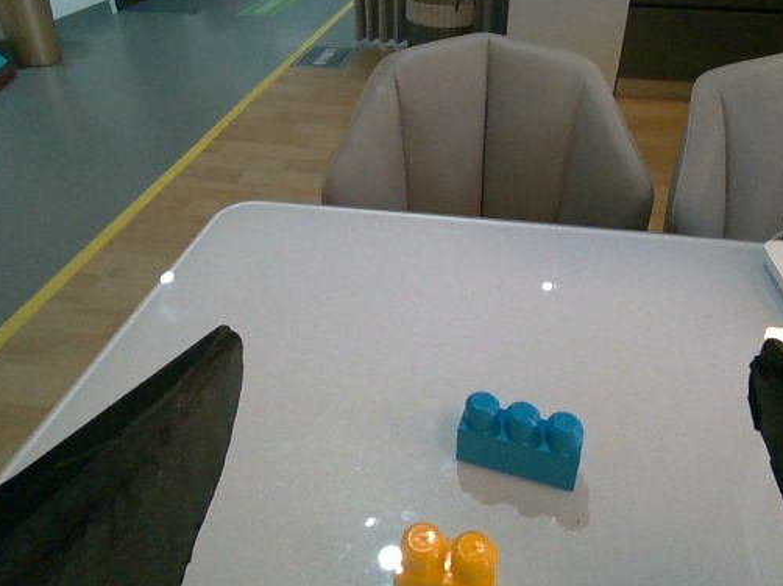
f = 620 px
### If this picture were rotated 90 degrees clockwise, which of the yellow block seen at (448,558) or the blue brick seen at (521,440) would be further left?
The yellow block

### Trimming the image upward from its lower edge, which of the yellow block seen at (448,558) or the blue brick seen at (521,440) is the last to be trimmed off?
The blue brick

